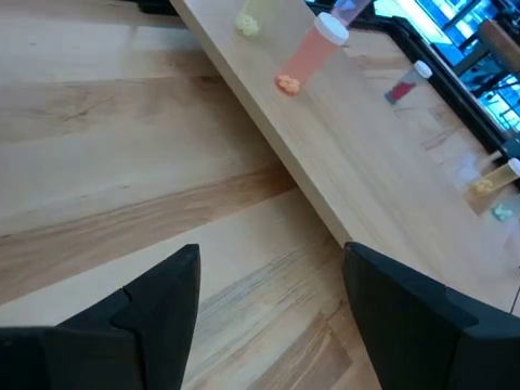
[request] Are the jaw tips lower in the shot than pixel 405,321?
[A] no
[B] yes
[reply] A
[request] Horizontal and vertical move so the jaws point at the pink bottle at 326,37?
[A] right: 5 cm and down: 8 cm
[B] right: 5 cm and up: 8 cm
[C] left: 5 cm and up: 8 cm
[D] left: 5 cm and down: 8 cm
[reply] B
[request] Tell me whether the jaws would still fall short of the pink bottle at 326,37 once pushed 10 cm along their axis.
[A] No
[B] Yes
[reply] B
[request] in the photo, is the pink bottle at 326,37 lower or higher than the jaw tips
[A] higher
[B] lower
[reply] A
